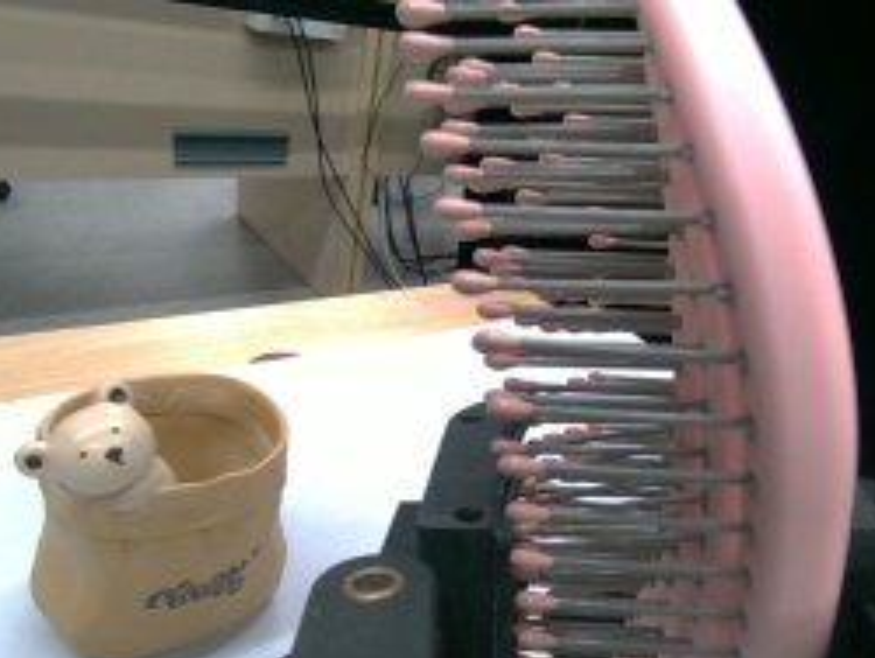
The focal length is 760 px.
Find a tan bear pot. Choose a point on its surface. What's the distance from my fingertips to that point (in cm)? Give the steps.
Where the fingertips would meet: at (605, 471), depth ≈ 11.4 cm
Tan bear pot: at (155, 568), depth ≈ 24.5 cm
Ahead = object depth − fingertip depth = 24.5 − 11.4 = 13.1 cm
Right of the fingertips ≈ -13.4 cm
Down from the fingertips ≈ 4.1 cm
Distance = √(ahead² + right² + down²) = √(13.1² + (-13.4)² + 4.1²) = 19.2 cm
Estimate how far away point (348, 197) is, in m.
1.605
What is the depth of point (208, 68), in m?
1.307
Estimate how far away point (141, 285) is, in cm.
165.0
